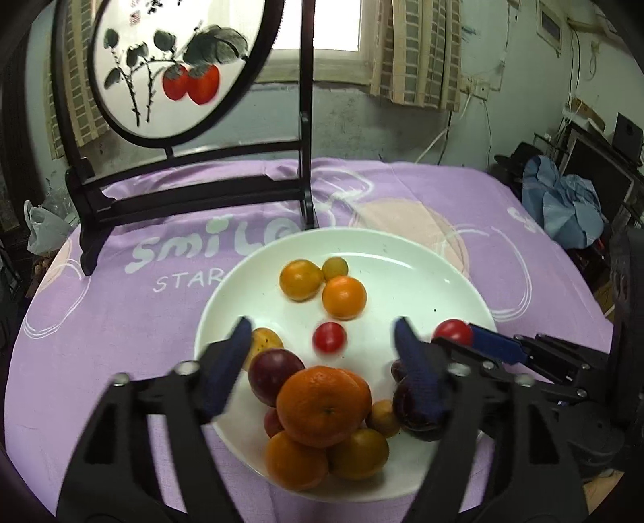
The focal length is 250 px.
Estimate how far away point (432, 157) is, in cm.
92.5
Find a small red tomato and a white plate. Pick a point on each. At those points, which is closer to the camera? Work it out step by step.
Small red tomato: at (330, 336), depth: about 18.7 cm
White plate: at (426, 277), depth: about 24.2 cm
Compare the depths: 18.7 < 24.2
Answer: small red tomato
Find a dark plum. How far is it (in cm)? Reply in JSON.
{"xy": [273, 371], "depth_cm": 13.0}
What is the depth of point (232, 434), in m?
0.120
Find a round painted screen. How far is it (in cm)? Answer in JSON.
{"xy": [173, 68], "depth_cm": 16.6}
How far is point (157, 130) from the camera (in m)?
0.218
